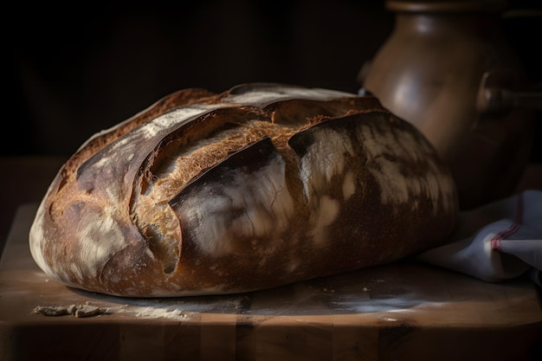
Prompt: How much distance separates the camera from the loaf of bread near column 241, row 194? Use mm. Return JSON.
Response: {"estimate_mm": 813}

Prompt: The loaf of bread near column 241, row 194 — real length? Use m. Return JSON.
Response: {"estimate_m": 0.280}

